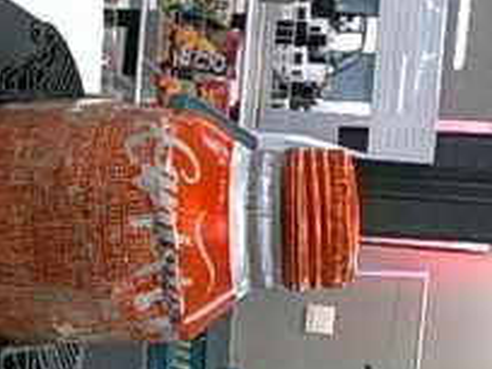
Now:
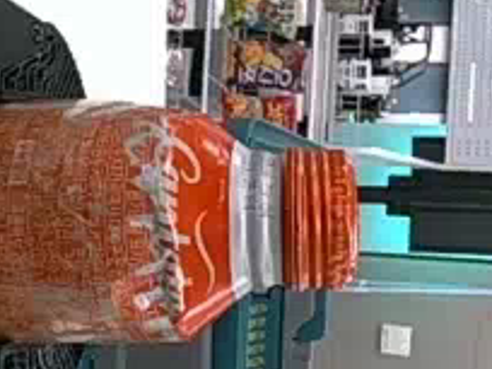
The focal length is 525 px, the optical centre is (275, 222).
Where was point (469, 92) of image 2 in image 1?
[391, 86]
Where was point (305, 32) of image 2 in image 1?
[239, 19]
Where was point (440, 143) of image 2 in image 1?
[363, 133]
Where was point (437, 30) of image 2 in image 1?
[372, 21]
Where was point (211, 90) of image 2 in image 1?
[145, 71]
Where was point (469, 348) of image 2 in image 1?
[387, 326]
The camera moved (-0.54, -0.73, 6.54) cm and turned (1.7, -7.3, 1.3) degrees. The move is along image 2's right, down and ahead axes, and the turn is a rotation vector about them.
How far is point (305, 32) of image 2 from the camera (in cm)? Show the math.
In image 1: (239, 19)
Lens distortion: small
Without the rotation = (239, 19) rotated by (-1.7, 7.3, -1.3) degrees = (302, 37)
Parallax in y = 37 - 32 = 5 px, too small to triangulate
Depth by eye ~ 155.4 cm
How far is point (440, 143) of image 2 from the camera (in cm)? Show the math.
In image 1: (363, 133)
Lens distortion: small
Without the rotation = (363, 133) rotated by (-1.7, 7.3, -1.3) degrees = (431, 144)
Parallax in x = 431 - 440 = -9 px, too small to triangulate
Depth by eye ~ 155.8 cm
